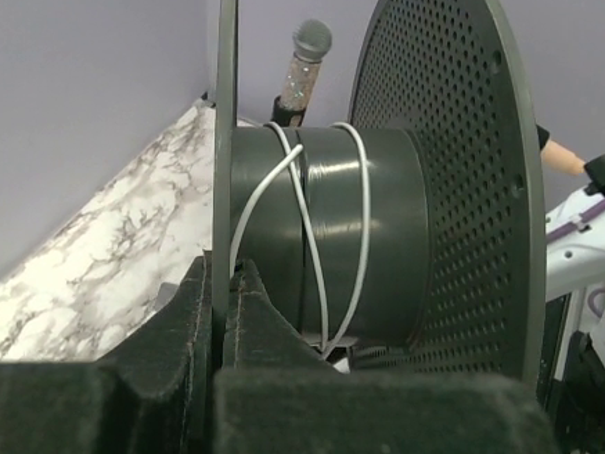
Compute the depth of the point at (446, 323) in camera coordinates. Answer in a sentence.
The camera is separated from the point at (446, 323) by 5.9in.
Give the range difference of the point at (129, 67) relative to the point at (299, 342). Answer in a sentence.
The extra depth of the point at (129, 67) over the point at (299, 342) is 29.5in.
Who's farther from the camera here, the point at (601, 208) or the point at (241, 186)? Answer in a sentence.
Seen from the camera, of the point at (601, 208) and the point at (241, 186) the further one is the point at (601, 208).
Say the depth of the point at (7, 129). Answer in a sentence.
The point at (7, 129) is at a depth of 26.0in.
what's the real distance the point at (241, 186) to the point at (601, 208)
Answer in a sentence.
In the real scene, the point at (241, 186) and the point at (601, 208) are separated by 14.2in, point to point.
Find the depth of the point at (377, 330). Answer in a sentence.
The z-distance from the camera to the point at (377, 330) is 6.8in.
